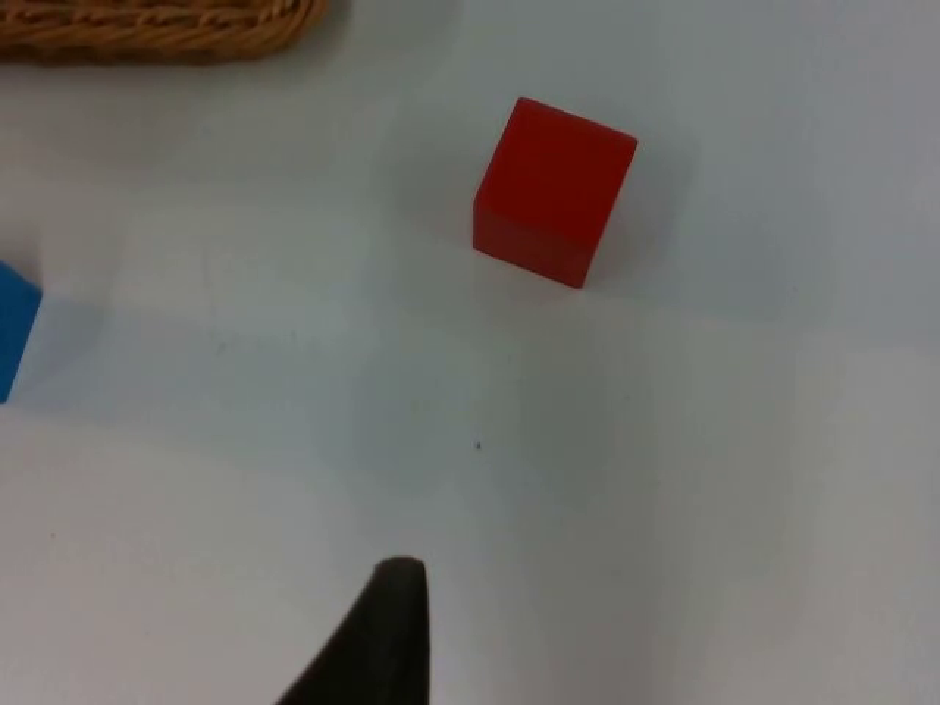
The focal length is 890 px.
Q1. Check whether the red cube measures more than 90 millimeters from side to side.
A1. No

